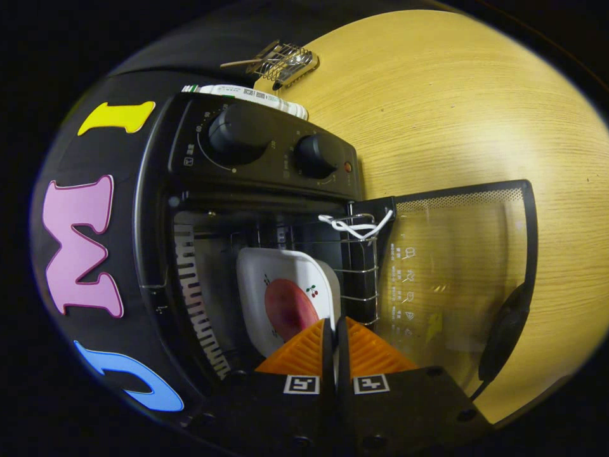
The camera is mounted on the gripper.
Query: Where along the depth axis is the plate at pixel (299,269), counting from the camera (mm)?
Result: 172 mm.
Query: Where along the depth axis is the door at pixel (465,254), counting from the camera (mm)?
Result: 136 mm.
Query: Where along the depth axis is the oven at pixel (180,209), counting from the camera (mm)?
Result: 90 mm.
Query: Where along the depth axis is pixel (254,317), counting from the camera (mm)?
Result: 222 mm.
